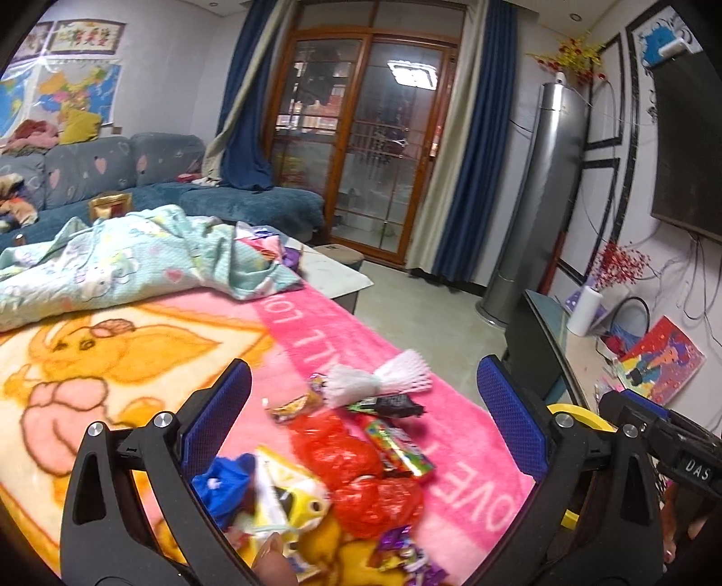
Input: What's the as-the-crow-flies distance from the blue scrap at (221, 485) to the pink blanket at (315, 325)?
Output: Approx. 0.293 m
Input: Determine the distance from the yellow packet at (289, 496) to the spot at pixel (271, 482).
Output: Approx. 0.017 m
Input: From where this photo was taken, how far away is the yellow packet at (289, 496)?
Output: Approx. 0.160 m
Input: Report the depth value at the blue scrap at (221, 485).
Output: Approx. 0.141 m
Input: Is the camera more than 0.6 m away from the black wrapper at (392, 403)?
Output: No
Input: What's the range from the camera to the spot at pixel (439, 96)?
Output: Approx. 1.878 m
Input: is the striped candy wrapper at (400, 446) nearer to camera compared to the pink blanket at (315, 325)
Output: Yes
